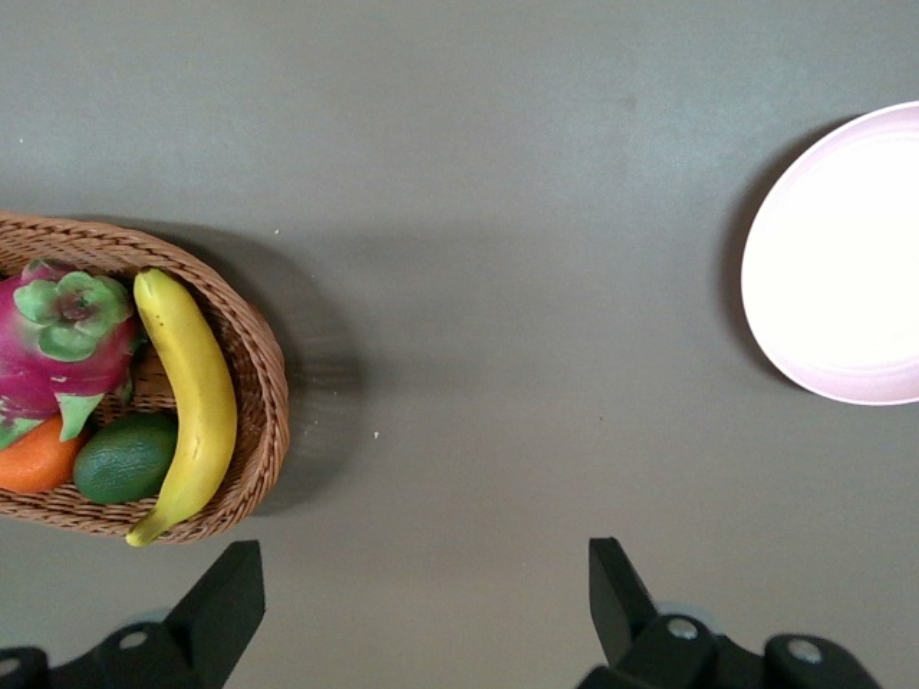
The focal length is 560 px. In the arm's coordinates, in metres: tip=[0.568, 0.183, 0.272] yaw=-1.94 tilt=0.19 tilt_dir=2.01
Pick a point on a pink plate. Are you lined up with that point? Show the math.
Pink plate: pixel (830, 254)
Going straight down, the gripper lands at: (493, 334)
Gap right in the picture: about 0.231 m
Gap up in the picture: about 0.063 m
Picture right, in the arm's axes = (cos(yaw), sin(yaw)) = (cos(-1.94), sin(-1.94)) = (-0.361, -0.933)
Picture up, in the arm's axes = (-sin(yaw), cos(yaw)) = (0.933, -0.361)
Move = gap right * picture right + gap up * picture up = 0.231 * (-0.361, -0.933) + 0.063 * (0.933, -0.361) = (-0.025, -0.238) m
New position = tip + move = (0.568, 0.183) + (-0.025, -0.238) = (0.543, -0.055) m
Distance to move = sqrt((-0.025)^2 + (-0.238)^2) = 0.239 m
Lined up (within 0.02 m)? 0.239 >= 0.02, so no
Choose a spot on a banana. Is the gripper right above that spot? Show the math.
Banana: pixel (180, 333)
Going straight down, the gripper lands at: (493, 334)
Gap right in the picture: about -0.213 m
Gap up in the picture: about 0.013 m
Picture right, in the arm's axes = (cos(yaw), sin(yaw)) = (cos(-1.94), sin(-1.94)) = (-0.361, -0.933)
Picture up, in the arm's axes = (-sin(yaw), cos(yaw)) = (0.933, -0.361)
Move = gap right * picture right + gap up * picture up = -0.213 * (-0.361, -0.933) + 0.013 * (0.933, -0.361) = (0.089, 0.194) m
New position = tip + move = (0.568, 0.183) + (0.089, 0.194) = (0.657, 0.377) m
Distance to move = sqrt(0.089^2 + 0.194^2) = 0.213 m
Lined up (within 0.02 m)? 0.213 >= 0.02, so no
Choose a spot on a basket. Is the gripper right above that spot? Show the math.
Basket: pixel (96, 247)
Going straight down, the gripper lands at: (493, 334)
Gap right in the picture: about -0.266 m
Gap up in the picture: about 0.073 m
Picture right, in the arm's axes = (cos(yaw), sin(yaw)) = (cos(-1.94), sin(-1.94)) = (-0.361, -0.933)
Picture up, in the arm's axes = (-sin(yaw), cos(yaw)) = (0.933, -0.361)
Move = gap right * picture right + gap up * picture up = -0.266 * (-0.361, -0.933) + 0.073 * (0.933, -0.361) = (0.164, 0.222) m
New position = tip + move = (0.568, 0.183) + (0.164, 0.222) = (0.732, 0.405) m
Distance to move = sqrt(0.164^2 + 0.222^2) = 0.276 m
Lined up (within 0.02 m)? 0.276 >= 0.02, so no
